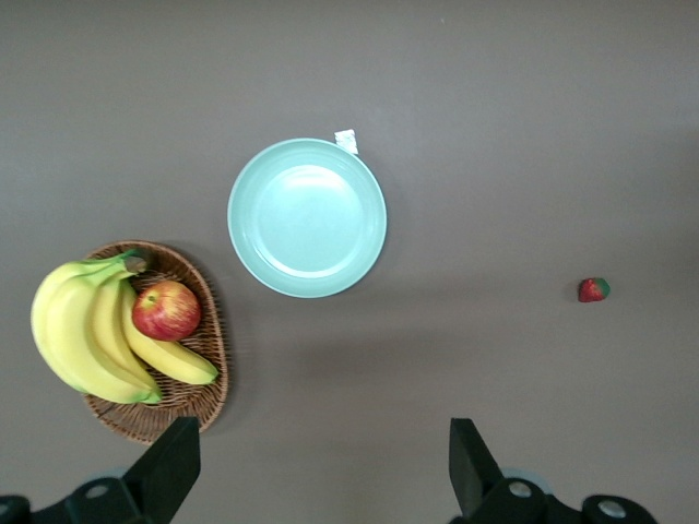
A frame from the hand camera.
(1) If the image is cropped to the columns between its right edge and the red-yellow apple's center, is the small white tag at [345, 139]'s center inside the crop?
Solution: yes
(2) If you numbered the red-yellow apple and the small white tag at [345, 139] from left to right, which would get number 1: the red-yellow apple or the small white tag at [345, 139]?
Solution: the red-yellow apple
